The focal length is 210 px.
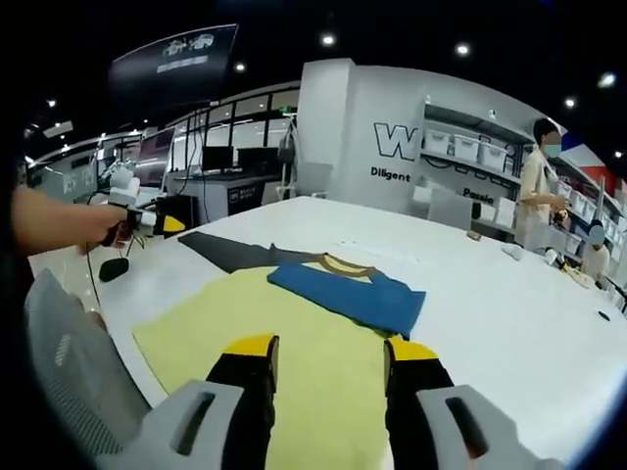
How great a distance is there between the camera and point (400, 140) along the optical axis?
7.532 feet

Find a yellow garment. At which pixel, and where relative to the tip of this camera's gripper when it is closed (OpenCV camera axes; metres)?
(265, 323), offset (-0.101, 0.061, 0.157)

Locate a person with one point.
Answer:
(537, 186)

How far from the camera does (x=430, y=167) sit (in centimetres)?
225.3

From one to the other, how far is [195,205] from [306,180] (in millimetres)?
1455

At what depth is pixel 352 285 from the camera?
15.63 inches

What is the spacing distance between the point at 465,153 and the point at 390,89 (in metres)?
1.38

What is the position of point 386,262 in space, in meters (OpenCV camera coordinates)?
(0.154, 0.044, 0.510)

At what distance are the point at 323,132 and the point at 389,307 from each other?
8.377 feet

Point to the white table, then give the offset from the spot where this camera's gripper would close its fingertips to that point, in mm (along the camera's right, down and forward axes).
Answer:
(491, 323), offset (317, 100, 164)

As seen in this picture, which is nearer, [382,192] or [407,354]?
[407,354]

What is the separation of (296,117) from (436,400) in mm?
3009

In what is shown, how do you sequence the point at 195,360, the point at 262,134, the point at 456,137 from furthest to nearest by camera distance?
the point at 262,134, the point at 456,137, the point at 195,360

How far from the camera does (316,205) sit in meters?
1.05

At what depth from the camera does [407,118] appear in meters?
2.15

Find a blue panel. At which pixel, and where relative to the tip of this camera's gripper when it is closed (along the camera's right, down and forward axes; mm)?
(358, 294), offset (48, 34, 242)

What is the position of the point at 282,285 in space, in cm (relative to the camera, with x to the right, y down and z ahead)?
(-8.0, 7.4, 37.4)

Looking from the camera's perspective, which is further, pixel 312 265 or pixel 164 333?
pixel 312 265

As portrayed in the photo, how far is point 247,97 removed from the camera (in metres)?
3.27

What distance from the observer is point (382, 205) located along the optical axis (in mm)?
2664

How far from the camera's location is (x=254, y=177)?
2306 mm

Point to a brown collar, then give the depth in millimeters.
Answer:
(338, 262), 477 millimeters
